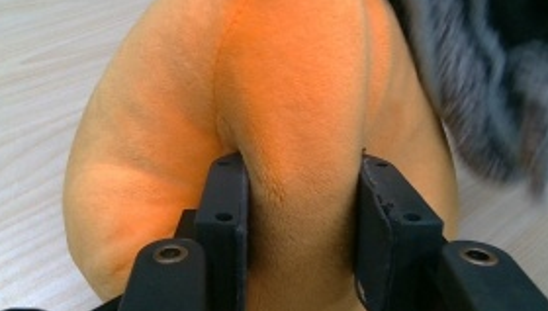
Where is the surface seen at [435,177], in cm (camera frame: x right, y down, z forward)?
(4.9, 0.7, 12.9)

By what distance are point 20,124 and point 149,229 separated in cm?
16.6

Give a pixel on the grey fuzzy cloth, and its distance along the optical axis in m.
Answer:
[513,71], 0.121 m

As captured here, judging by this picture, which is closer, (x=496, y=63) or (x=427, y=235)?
(x=427, y=235)

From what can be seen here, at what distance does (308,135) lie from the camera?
0.09m

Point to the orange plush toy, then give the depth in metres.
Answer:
[278, 81], 0.098 metres

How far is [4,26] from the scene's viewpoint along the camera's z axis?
0.27 metres

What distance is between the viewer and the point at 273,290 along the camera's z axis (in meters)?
0.09

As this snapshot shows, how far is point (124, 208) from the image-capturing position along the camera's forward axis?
0.10 metres

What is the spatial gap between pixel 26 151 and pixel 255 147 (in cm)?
16.9

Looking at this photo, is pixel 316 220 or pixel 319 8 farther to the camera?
pixel 319 8

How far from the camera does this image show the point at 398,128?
119 mm

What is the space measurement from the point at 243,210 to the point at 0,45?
255 millimetres

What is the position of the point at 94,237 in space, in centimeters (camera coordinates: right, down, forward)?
(-4.2, 1.9, 9.7)

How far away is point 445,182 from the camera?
0.438ft

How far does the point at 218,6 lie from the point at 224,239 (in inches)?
2.59

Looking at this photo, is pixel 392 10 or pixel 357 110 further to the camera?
pixel 392 10

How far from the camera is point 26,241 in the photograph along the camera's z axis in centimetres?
17.8

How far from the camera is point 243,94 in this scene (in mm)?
94
